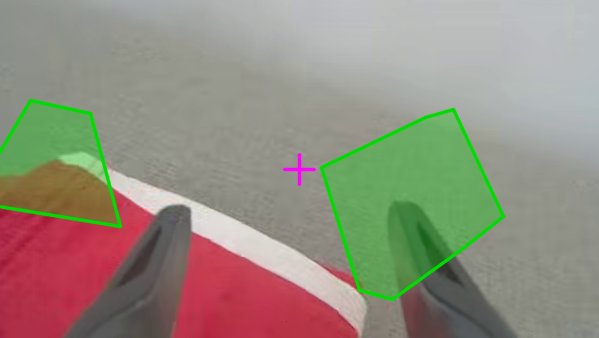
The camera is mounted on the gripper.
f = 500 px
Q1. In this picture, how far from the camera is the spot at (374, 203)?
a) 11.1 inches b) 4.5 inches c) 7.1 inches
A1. a

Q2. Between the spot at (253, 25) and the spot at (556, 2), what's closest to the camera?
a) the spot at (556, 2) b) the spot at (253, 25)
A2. a

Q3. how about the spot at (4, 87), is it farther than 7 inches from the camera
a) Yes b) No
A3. a

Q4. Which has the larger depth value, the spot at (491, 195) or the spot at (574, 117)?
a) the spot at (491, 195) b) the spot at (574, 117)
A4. b

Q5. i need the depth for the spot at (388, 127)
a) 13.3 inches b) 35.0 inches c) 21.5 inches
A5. a

